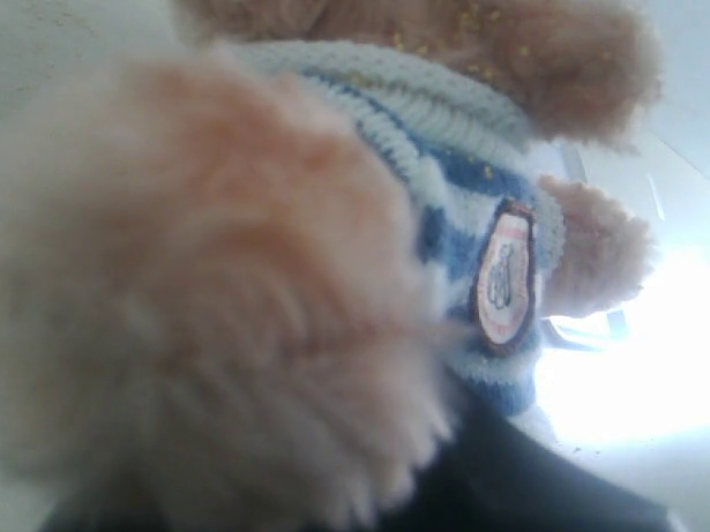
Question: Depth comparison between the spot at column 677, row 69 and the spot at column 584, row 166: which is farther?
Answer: The spot at column 677, row 69.

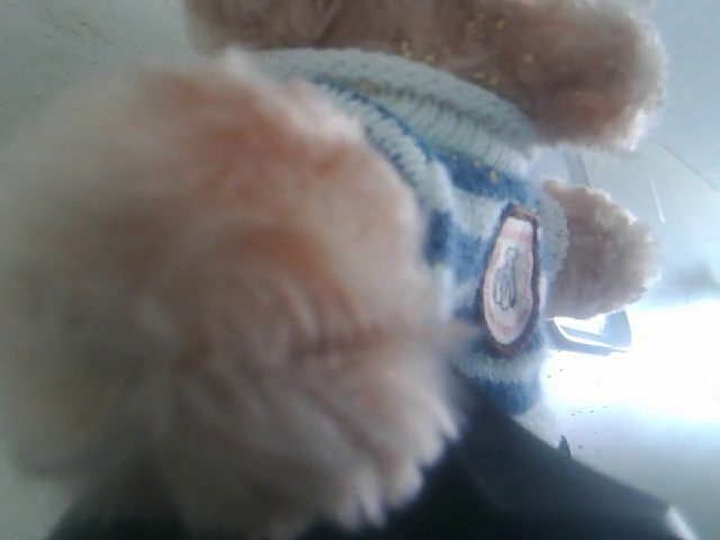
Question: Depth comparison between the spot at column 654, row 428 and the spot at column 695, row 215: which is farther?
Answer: The spot at column 695, row 215.

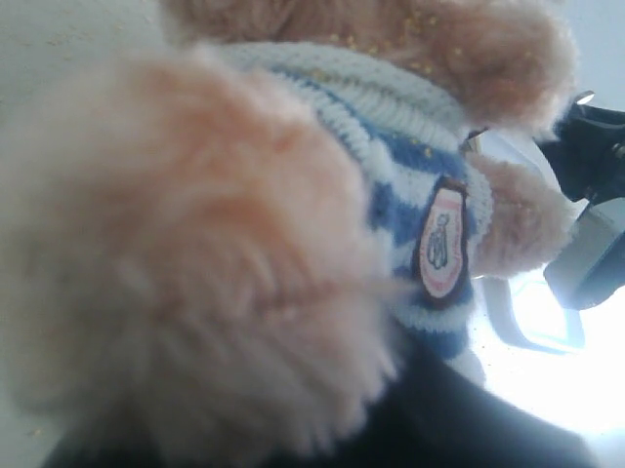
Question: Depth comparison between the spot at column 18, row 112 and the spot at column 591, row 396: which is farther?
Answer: The spot at column 591, row 396.

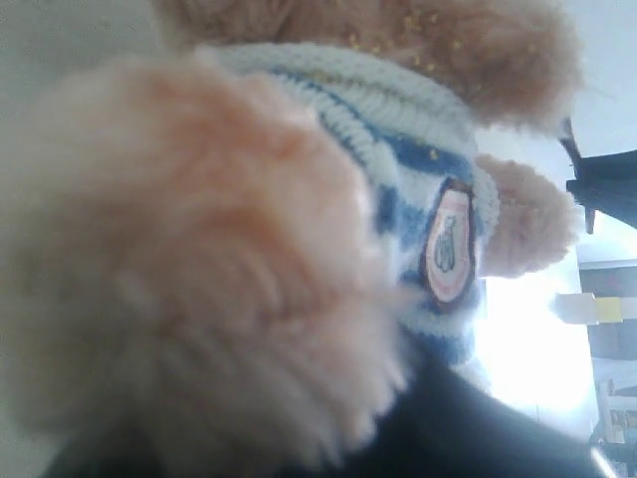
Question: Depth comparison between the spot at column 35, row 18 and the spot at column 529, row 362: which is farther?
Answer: The spot at column 529, row 362.

